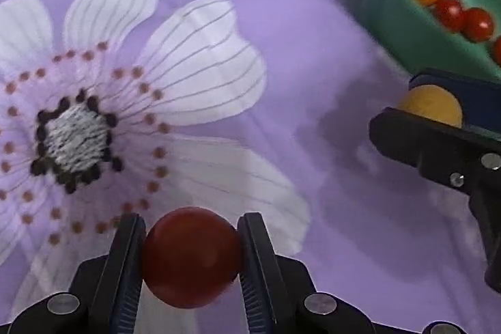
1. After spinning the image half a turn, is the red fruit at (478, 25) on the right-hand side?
no
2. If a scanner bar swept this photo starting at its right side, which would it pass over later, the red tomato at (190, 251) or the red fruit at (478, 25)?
the red tomato
